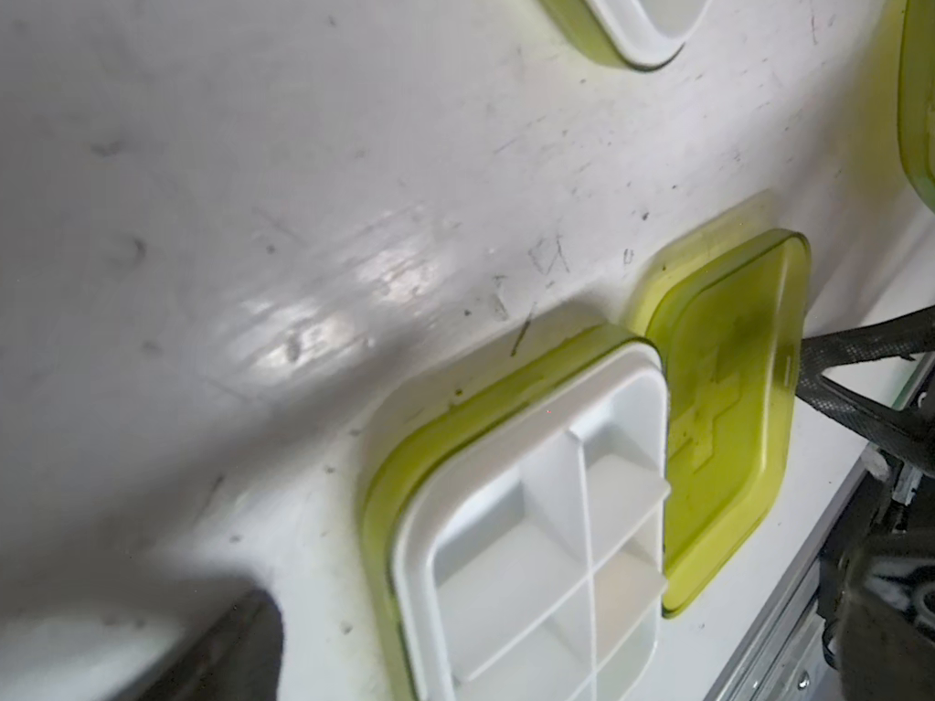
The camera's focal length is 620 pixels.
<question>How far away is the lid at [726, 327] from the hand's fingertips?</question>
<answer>9 centimeters</answer>
